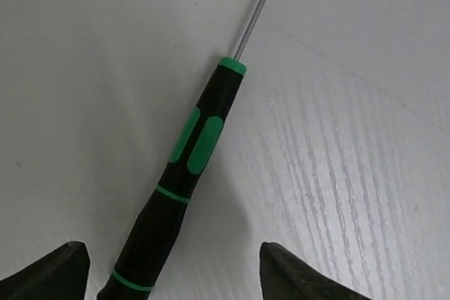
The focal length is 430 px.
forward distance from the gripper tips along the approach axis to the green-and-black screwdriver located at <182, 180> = 2.0 cm
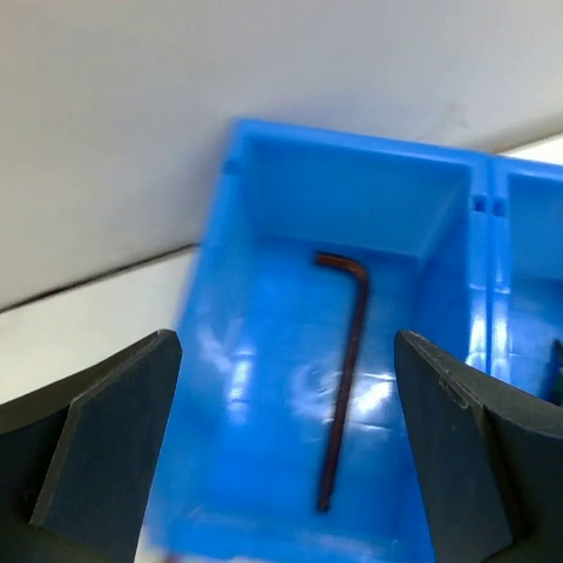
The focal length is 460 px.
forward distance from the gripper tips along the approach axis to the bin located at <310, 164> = 15.1 cm
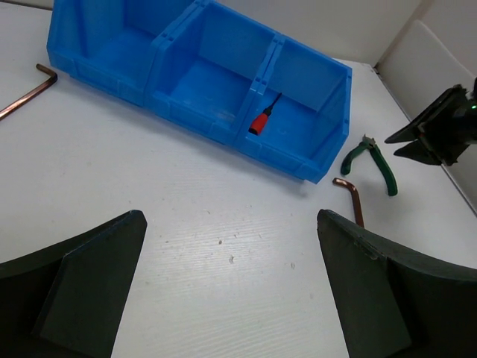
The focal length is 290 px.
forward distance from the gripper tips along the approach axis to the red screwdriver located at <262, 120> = 33.9 cm
